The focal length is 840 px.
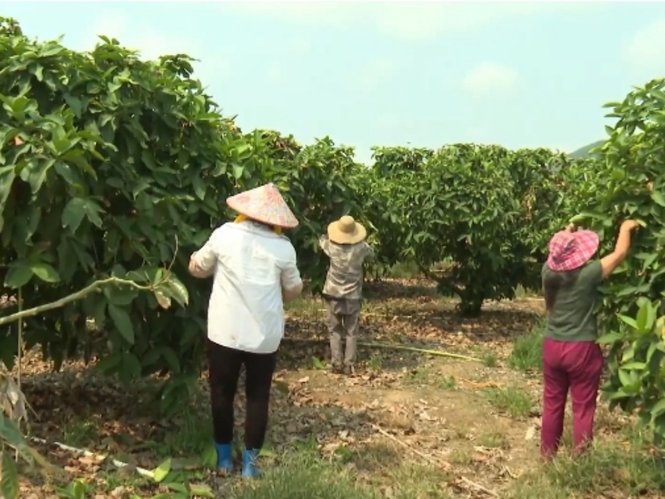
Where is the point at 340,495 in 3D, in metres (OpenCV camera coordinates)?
(0.04, 1.19, 4.03)

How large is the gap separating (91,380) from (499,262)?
6045 mm

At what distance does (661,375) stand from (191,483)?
240 centimetres

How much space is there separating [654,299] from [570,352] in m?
0.63

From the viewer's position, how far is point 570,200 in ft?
30.5

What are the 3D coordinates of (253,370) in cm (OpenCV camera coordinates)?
(-42, 65, 450)

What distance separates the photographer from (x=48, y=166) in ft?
12.9

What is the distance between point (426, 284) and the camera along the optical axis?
52.2 feet

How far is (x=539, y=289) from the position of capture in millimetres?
12651

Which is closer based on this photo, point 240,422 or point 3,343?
point 3,343

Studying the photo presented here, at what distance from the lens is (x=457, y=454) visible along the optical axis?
5.18 meters

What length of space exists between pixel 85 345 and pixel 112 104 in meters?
1.45

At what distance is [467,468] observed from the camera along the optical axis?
5031mm

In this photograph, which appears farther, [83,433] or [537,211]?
[537,211]

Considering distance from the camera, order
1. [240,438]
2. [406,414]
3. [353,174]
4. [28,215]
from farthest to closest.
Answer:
[353,174] → [406,414] → [240,438] → [28,215]

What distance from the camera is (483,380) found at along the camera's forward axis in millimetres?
7576

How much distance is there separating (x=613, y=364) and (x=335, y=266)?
3875 mm

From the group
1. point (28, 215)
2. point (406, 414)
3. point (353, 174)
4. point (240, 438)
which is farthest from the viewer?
point (353, 174)

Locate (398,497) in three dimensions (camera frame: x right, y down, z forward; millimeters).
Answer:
(339, 1277, 4307)

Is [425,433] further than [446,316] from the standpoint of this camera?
No

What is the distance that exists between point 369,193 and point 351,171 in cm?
70

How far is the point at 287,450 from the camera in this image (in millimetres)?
4969

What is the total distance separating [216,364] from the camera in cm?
447
